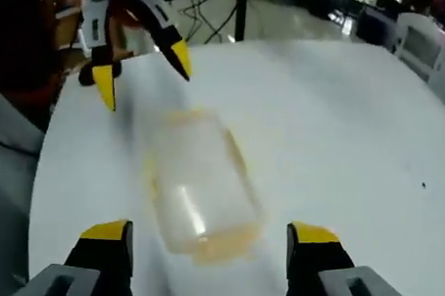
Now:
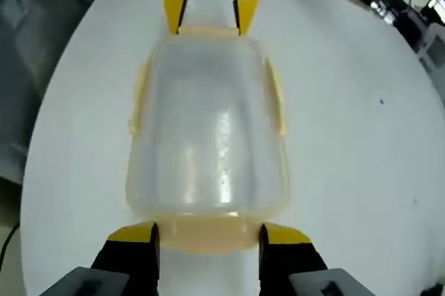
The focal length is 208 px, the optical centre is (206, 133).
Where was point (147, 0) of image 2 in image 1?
[105, 149]
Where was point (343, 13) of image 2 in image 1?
[344, 65]
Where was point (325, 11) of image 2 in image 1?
[330, 76]
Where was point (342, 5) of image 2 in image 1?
[336, 52]
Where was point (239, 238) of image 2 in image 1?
moved
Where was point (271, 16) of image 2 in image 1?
[284, 128]
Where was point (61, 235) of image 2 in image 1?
out of view
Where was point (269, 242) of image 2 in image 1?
on the gripper
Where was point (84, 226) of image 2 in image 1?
out of view
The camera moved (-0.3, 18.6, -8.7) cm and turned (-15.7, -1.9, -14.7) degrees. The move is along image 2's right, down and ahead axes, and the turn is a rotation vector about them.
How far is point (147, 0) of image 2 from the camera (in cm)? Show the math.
Same point in image 1: (105, 149)
Lens distortion: too large to triangulate
Depth by eye ≈ 34.6 cm
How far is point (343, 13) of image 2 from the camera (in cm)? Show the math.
Same point in image 1: (344, 65)
Lens distortion: too large to triangulate
Depth by eye ≈ 45.9 cm
